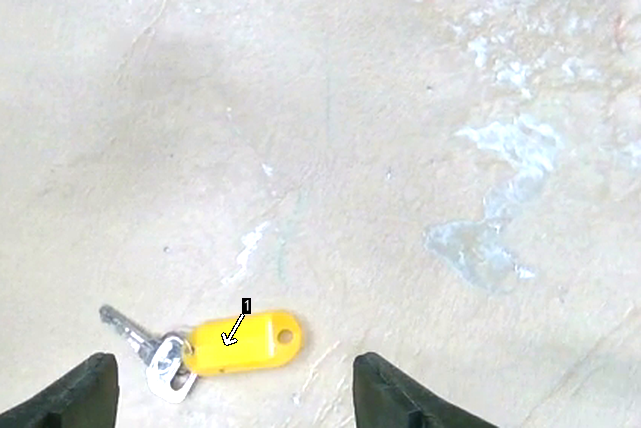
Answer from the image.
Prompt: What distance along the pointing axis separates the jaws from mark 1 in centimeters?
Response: Approx. 5 centimetres.

